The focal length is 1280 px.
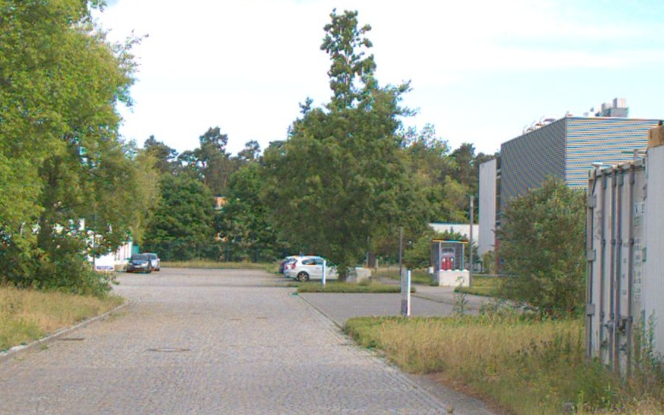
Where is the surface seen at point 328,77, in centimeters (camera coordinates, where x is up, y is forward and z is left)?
(674, 6942, 20)

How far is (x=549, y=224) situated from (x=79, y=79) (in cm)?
1143

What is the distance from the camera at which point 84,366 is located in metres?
19.9

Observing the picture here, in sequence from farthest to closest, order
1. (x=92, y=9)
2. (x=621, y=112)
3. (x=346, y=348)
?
(x=621, y=112) → (x=92, y=9) → (x=346, y=348)

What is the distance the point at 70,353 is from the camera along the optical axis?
22.5 metres

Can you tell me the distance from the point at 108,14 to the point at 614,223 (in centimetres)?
1939

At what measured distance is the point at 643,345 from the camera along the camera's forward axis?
41.1 feet

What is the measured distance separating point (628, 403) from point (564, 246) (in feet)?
51.5

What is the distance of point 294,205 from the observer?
211ft

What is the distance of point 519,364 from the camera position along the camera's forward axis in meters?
16.0

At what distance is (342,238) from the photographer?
216 feet

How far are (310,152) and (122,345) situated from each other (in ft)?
131

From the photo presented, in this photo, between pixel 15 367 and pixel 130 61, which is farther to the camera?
pixel 130 61

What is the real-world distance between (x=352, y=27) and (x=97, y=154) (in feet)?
105

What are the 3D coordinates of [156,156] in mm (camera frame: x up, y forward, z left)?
(1403, 36948, 5105)

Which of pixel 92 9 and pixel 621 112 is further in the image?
pixel 621 112

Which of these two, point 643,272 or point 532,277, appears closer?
point 643,272

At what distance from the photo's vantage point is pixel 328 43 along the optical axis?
2654 inches

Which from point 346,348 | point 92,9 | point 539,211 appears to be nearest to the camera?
point 346,348

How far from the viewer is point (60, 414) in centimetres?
1330

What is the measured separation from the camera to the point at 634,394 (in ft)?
40.9

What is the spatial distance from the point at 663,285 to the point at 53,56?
19230 mm

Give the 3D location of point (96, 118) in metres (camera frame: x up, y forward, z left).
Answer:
(2.04, 30.75, 5.69)
